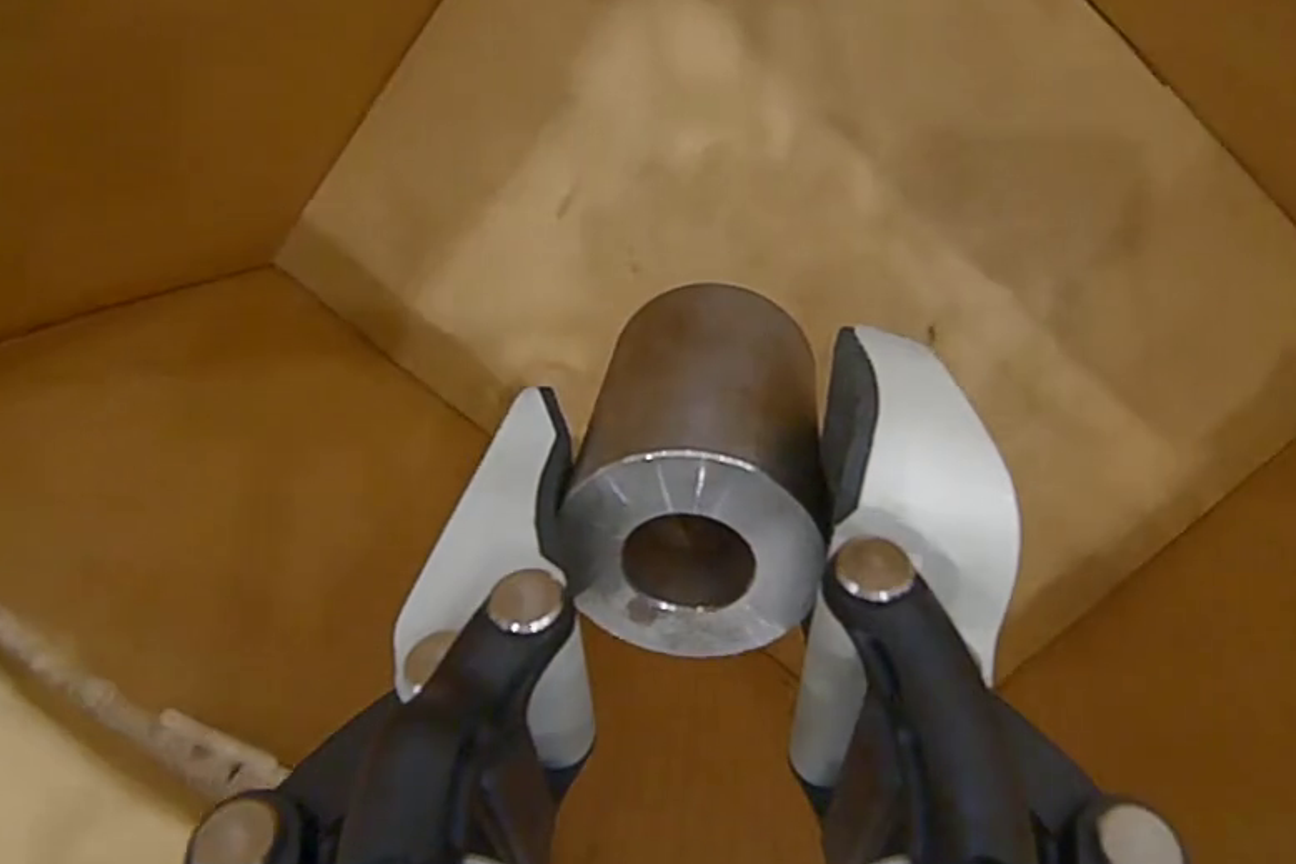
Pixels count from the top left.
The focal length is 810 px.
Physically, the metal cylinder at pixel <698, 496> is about 5.6 cm in length.
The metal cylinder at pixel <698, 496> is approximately 3.3 cm in width.
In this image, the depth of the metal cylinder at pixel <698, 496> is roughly 10.1 cm.
